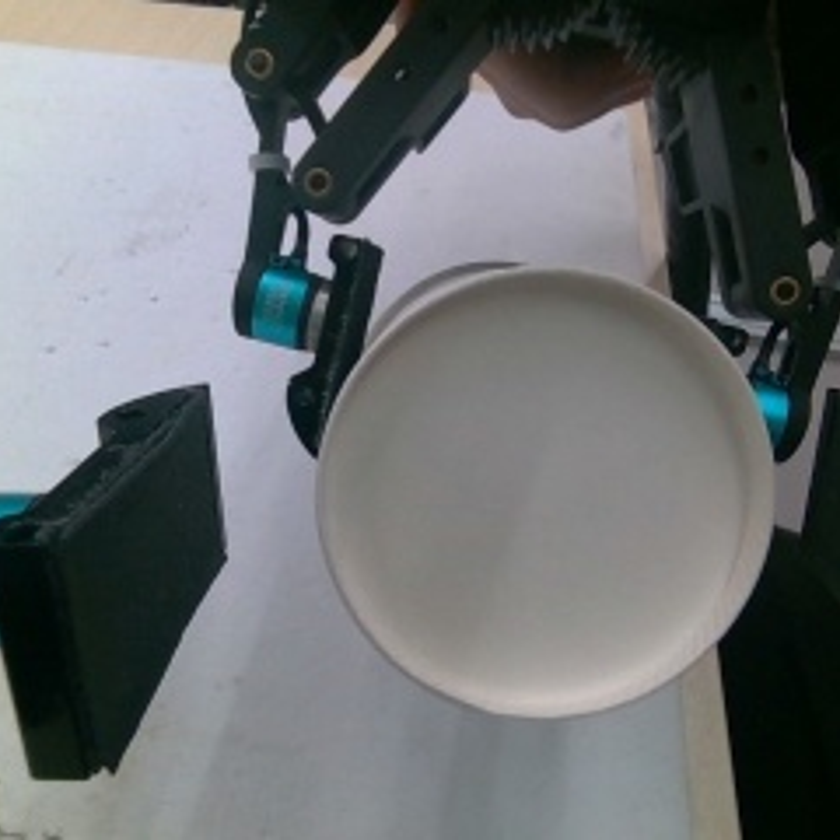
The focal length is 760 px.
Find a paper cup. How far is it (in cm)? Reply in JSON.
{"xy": [544, 481], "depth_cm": 8.3}
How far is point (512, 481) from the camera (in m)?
0.08
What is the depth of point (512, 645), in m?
0.08
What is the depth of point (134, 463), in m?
0.08
